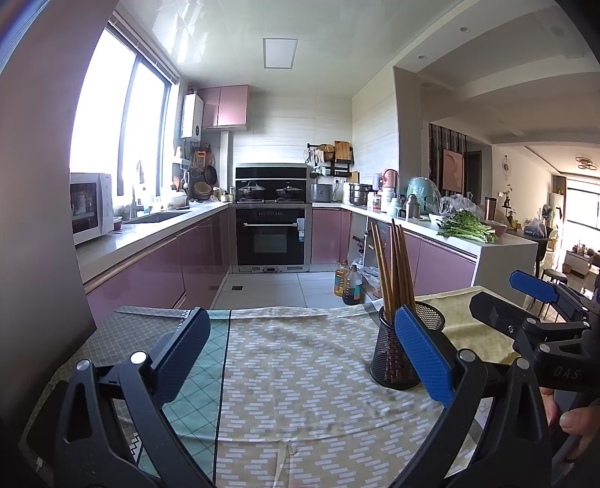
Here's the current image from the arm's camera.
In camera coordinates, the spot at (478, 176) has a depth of 3.38 m.
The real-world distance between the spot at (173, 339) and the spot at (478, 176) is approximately 4.97 m.
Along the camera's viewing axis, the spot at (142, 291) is 0.66 m out.
